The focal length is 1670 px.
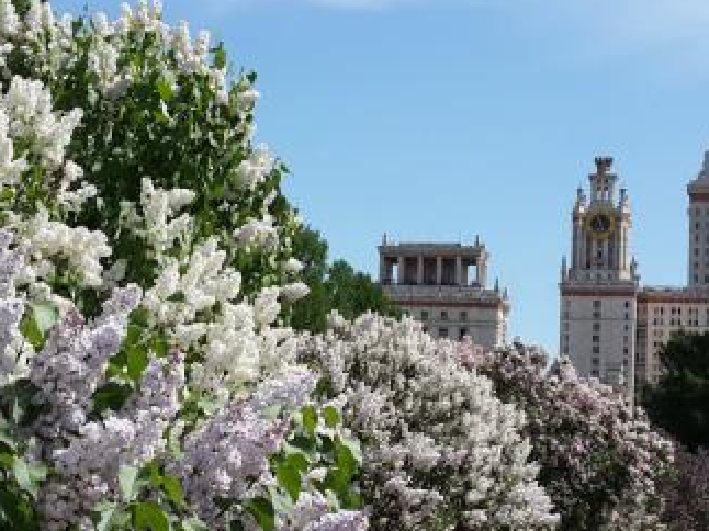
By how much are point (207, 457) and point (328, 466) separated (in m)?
1.21

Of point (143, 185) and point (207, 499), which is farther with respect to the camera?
point (143, 185)

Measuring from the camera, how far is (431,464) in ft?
47.2

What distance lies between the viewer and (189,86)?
841cm

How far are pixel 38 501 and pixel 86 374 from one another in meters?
0.37

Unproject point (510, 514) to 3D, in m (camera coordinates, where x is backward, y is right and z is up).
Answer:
(-15.20, 1.41, -2.26)

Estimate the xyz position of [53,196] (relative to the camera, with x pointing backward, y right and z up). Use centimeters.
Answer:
(-665, -121, 28)

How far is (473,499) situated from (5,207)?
9444 millimetres

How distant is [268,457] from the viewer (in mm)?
3682

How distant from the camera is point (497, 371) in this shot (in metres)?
26.4

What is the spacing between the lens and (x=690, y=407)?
62848 mm

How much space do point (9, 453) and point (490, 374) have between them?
23.1 meters

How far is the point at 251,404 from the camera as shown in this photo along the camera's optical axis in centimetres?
393

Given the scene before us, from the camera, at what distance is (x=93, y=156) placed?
7826 mm

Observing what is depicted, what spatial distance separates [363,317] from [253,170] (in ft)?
33.1

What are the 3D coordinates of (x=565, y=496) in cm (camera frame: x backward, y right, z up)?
(-2770, 346, -382)

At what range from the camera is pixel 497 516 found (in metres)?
15.3

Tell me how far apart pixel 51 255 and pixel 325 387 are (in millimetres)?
9313

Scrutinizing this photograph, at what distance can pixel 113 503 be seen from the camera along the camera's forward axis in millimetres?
3243
